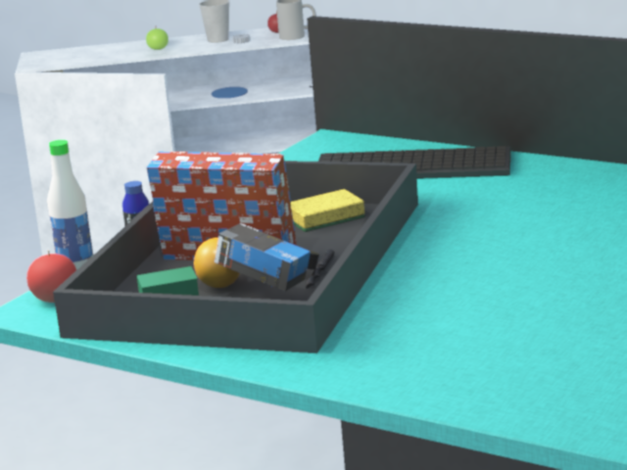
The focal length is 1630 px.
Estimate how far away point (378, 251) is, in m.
2.585
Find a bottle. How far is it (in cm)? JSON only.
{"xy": [68, 208], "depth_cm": 255.7}
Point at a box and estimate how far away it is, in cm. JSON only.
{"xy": [217, 198], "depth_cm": 258.0}
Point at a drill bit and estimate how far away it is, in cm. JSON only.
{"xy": [319, 267], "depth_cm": 255.1}
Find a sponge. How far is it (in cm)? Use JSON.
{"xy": [326, 211], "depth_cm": 273.8}
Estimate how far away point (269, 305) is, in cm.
228.8
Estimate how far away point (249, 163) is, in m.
2.557
